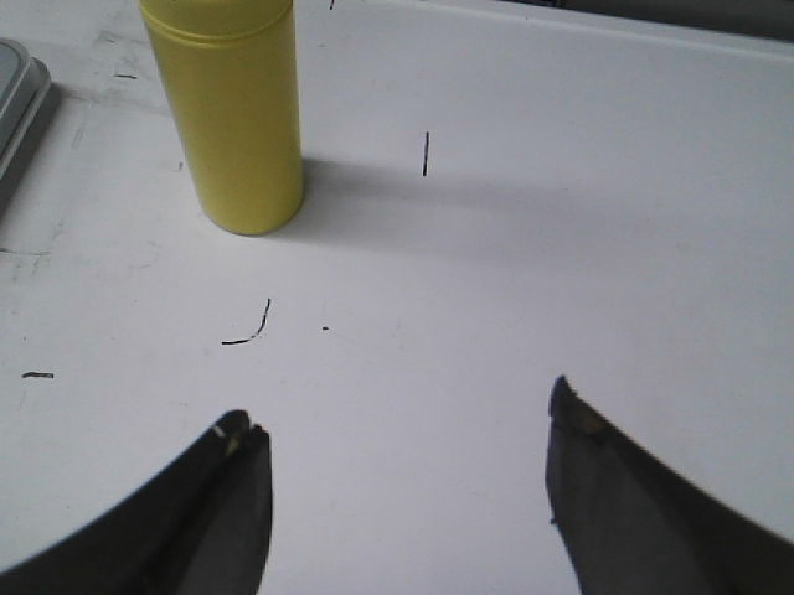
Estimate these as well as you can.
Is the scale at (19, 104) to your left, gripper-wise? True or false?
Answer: true
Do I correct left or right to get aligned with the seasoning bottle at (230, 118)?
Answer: left
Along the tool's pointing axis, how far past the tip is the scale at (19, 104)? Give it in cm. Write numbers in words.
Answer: twenty-seven centimetres
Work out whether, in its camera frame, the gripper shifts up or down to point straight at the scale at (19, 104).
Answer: up
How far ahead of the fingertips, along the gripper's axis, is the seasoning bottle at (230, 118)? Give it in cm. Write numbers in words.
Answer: nineteen centimetres
